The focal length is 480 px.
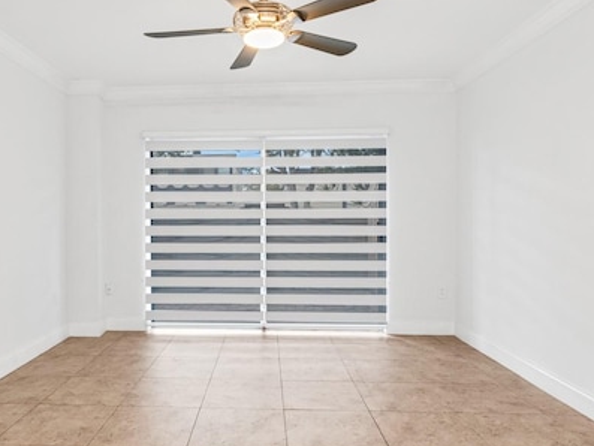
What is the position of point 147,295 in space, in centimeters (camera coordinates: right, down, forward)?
(-167, 80, 510)

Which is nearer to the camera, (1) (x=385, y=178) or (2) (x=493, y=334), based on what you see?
(2) (x=493, y=334)

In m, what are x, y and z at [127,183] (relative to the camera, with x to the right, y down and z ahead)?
(-1.88, -0.44, 5.05)

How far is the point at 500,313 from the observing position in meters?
4.34

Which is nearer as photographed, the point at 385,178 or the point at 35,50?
the point at 35,50

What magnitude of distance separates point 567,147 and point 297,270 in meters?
2.75

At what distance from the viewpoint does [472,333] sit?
16.0 ft

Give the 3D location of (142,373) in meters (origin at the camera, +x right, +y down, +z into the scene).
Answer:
(-1.26, 1.22, 3.72)

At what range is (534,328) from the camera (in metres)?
3.81

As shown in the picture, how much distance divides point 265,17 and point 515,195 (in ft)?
8.53

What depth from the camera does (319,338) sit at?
504 centimetres

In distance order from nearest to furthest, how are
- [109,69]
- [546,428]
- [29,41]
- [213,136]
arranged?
[546,428] → [29,41] → [109,69] → [213,136]

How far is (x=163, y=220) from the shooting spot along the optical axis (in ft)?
16.9

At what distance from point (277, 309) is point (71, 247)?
232 centimetres

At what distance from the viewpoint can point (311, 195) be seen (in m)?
5.24

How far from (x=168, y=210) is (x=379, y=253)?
7.72 ft

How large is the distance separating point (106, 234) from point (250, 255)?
5.27 feet

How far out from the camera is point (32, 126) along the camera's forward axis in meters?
4.00

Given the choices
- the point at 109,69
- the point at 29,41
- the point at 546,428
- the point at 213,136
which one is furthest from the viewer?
the point at 213,136

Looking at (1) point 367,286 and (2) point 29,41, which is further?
(1) point 367,286

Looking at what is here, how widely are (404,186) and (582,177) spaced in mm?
2076

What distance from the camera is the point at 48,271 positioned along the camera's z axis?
4.30m

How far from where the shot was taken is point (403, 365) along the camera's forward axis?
420 cm
